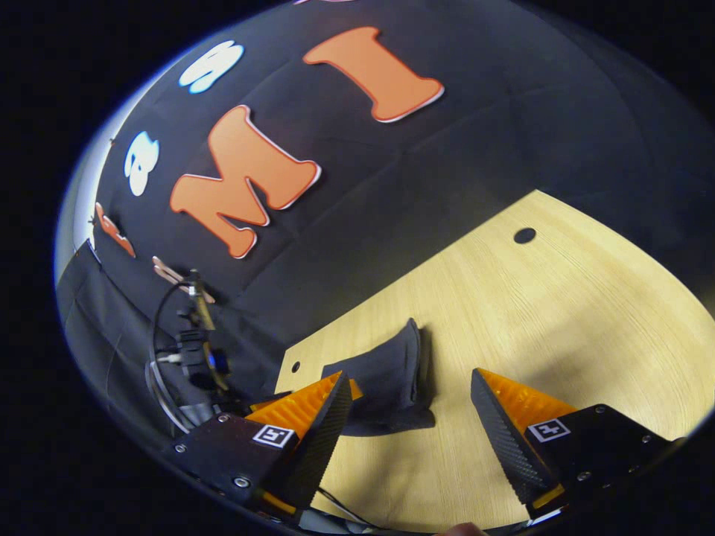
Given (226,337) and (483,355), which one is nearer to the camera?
(483,355)

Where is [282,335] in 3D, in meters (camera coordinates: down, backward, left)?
(0.289, -0.866, 0.300)

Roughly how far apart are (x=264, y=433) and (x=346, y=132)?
520 mm

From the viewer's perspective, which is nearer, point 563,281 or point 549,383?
point 549,383

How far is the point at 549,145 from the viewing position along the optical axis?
36.7 centimetres

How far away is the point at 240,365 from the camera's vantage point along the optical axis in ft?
2.90

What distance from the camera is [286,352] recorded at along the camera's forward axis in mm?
940

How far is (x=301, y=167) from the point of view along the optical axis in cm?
46.8

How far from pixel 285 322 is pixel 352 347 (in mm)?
315

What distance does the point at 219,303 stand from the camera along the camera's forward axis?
757 millimetres

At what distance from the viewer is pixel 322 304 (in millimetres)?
751

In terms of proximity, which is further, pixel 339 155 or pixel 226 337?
pixel 226 337

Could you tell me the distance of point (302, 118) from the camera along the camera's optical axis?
39.4cm

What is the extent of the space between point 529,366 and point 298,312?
68.8cm

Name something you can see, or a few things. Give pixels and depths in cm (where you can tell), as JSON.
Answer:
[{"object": "wooden table", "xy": [558, 320], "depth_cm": 26.5}, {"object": "mount", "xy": [194, 335]}]

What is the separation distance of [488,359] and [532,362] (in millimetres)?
78

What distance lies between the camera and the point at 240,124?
0.39 m

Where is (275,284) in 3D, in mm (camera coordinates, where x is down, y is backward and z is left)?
(52, -693, 248)
